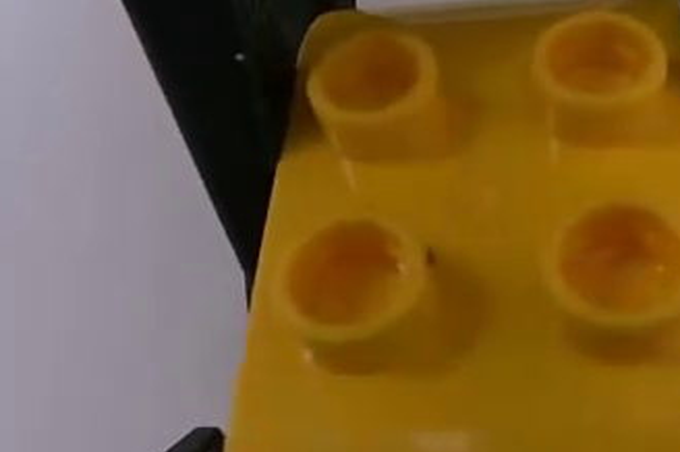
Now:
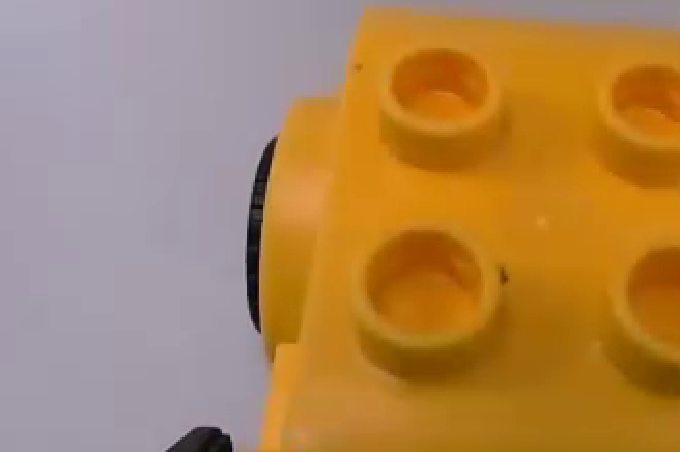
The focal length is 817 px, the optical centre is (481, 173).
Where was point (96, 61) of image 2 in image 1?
[55, 28]
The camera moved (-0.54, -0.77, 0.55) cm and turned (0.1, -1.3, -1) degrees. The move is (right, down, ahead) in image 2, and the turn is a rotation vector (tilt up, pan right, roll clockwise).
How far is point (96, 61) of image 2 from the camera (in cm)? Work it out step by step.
Match in image 1: (55, 28)
Lens distortion: small
Without the rotation = (55, 28) rotated by (-0.1, 1.3, 1) degrees = (81, 24)
Disparity in y = 24 − 61 = -37 px
Pixels from centre = 24 − 173 = -149 px
Depth = (focal length × move down − pixels from centre × move ahead) ÷ disparity = (817 × (-0.77) − (-149) × 0.55) ÷ (-37) = (-629.09 − (-81.95)) ÷ (-37) = -547.14 ÷ (-37) = 14.8 cm
